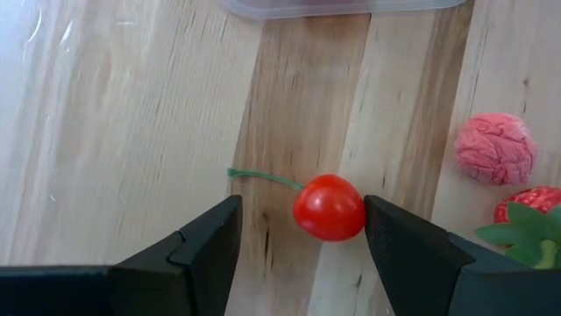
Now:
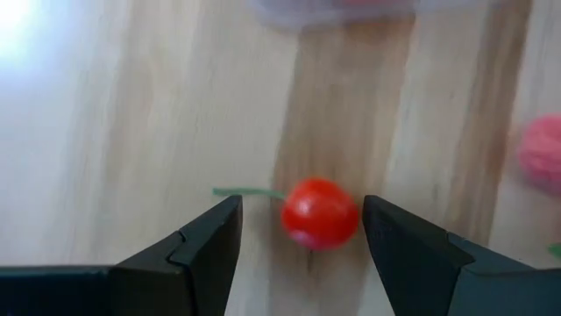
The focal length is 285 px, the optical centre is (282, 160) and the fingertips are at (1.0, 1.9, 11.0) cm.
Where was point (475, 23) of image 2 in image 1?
[424, 26]
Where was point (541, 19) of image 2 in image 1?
[478, 27]
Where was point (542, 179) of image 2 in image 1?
[473, 171]
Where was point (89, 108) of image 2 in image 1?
[43, 85]
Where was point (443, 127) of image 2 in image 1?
[393, 123]
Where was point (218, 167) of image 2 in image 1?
[178, 153]
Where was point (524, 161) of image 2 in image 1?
[460, 156]
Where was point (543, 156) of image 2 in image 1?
[476, 152]
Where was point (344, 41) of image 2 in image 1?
[304, 36]
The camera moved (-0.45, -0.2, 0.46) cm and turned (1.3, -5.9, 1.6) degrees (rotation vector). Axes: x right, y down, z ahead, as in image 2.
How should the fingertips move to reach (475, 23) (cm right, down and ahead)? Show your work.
In image 1: (424, 26)
Lens distortion: small
Without the rotation = (424, 26) rotated by (-1.3, 5.9, -1.6) degrees = (457, 22)
Parallax in x = 457 - 475 = -18 px
Pixels from centre = 457 - 282 = 175 px
Depth = (focal length * move right - pixels from centre * move ahead) / parallax = (285 * (-0.45) - 175 * 0.46) / (-18) = (-128.25 - 80.5) / (-18) = -208.75 / (-18) = 11.6 cm
Right of the camera ≈ 8.0 cm
Down from the camera ≈ -5.7 cm
Offset = (right, down, depth) - fingertips = (8.0, -5.7, 11.6) - (1.0, 1.9, 11.0) = (7.0, -7.6, 0.6) cm
Would the fingertips close on that exact spot? no
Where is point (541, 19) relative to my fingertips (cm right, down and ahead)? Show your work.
In image 1: (478, 27)
Lens distortion: small
Without the rotation = (478, 27) rotated by (-1.3, 5.9, -1.6) degrees = (518, 18)
Parallax in x = 518 - 541 = -23 px
Pixels from centre = 518 - 282 = 236 px
Depth = (focal length * move right - pixels from centre * move ahead) / parallax = (285 * (-0.45) - 236 * 0.46) / (-23) = (-128.25 - 108.56) / (-23) = -236.81 / (-23) = 10.3 cm
Right of the camera = (x - centre x) * depth / focal length = (541 - 282) * 10.3 / 285 = 9.4 cm
Down from the camera = (y - centre y) * depth / focal length = (19 - 160) * 10.3 / 285 = -5.1 cm
Offset = (right, down, depth) - fingertips = (9.4, -5.1, 10.3) - (1.0, 1.9, 11.0) = (8.4, -7.0, -0.7) cm
Would the fingertips close on that exact spot? no
